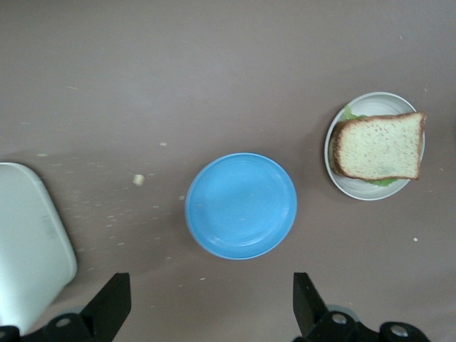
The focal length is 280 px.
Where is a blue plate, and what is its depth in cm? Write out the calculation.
Location: (241, 203)
Opposite edges: (185, 206), (296, 206)
Apparent span = 296 − 185 = 111 px
Actual span ≈ 20.3 cm
Distance = focal length × actual span / apparent span = 280 × 20.3 / 111 = 51.2 cm
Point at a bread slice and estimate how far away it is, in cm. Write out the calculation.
Location: (372, 147)
Opposite edges: (329, 148), (421, 145)
Apparent span = √((421 − 329)² + (148 − 145)²) = 92 px
Actual span ≈ 15.1 cm
Distance = focal length × actual span / apparent span = 280 × 15.1 / 92 = 46.0 cm
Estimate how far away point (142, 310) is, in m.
0.531
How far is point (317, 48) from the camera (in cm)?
48.0
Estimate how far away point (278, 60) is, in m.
0.475
